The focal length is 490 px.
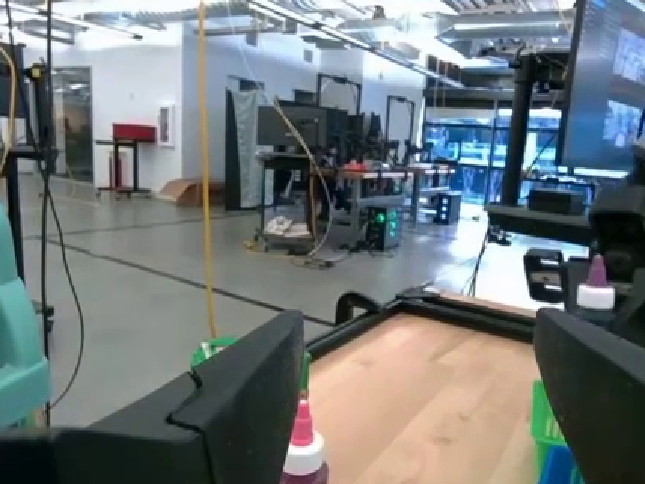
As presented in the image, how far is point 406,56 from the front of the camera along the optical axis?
5595 millimetres

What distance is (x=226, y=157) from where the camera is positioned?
6.241 meters

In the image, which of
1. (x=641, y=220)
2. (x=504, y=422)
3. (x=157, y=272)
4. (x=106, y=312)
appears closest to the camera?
(x=641, y=220)

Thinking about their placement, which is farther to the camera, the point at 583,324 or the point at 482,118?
the point at 482,118

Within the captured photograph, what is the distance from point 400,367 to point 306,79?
5.778 meters

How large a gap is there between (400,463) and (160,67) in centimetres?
666.3

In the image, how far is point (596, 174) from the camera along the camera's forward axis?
3.545ft

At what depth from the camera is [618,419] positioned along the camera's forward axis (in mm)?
72

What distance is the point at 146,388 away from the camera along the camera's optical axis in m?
2.200

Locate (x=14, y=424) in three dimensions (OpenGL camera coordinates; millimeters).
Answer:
(-100, -59, -168)

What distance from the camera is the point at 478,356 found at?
64.9 cm

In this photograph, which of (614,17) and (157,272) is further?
(157,272)

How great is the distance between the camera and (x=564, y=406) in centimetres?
8.9

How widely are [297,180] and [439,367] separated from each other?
4810 mm

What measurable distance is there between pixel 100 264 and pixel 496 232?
3.534 meters

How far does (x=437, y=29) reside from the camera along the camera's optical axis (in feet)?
17.613

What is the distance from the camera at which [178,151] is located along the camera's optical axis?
21.402 feet

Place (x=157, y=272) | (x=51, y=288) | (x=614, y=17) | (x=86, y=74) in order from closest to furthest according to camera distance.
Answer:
(x=614, y=17)
(x=51, y=288)
(x=157, y=272)
(x=86, y=74)

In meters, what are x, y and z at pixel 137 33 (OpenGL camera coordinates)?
(-2.250, 2.559, -6.214)

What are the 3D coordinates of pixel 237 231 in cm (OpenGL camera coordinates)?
(-92.1, 11.7, -551.2)

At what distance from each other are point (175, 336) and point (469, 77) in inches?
172.21

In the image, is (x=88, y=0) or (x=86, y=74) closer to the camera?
(x=88, y=0)

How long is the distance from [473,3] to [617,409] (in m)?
5.816
